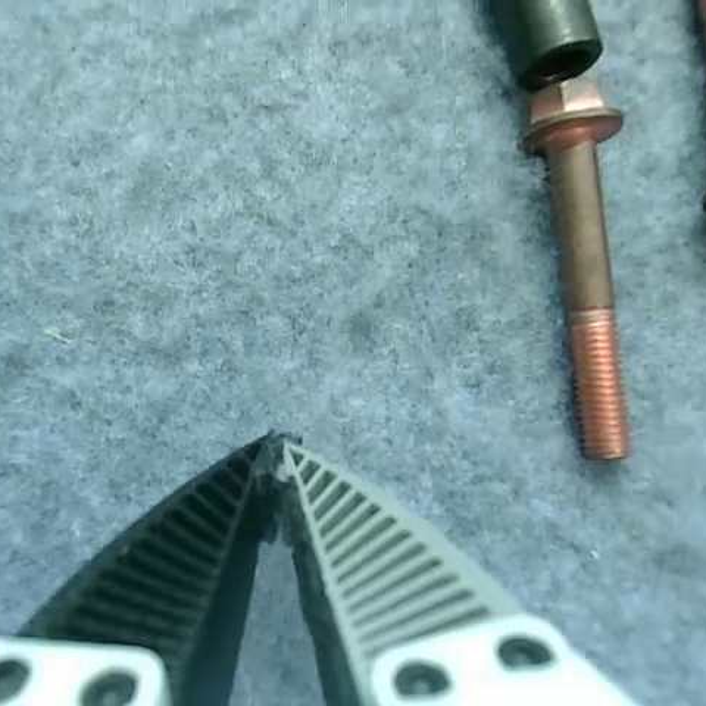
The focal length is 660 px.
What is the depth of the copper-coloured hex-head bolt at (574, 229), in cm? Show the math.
Real size ≈ 6.6 cm
Endpoints: (571, 80), (578, 411)
Size in pixels = √((578 − 571)² + (411 − 80)²) = 331 px
Distance from the camera = focal length × real size ÷ size in pixels = 660 × 6.6 ÷ 331 = 13.2 cm
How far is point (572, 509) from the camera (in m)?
0.136
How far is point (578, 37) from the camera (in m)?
0.132
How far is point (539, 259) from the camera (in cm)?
14.2
